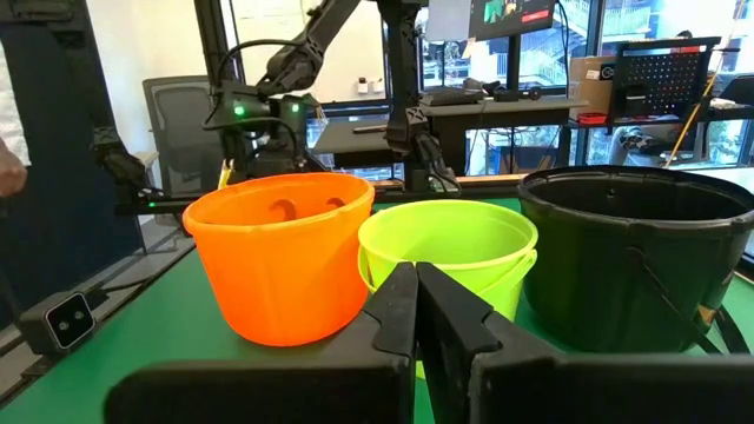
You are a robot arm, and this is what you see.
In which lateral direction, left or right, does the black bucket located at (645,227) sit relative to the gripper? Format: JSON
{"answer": "right"}

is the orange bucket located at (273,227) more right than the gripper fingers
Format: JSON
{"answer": false}

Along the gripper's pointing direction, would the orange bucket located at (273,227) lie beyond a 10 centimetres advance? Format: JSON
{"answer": true}

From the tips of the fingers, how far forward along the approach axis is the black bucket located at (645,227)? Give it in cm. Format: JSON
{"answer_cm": 13.7}

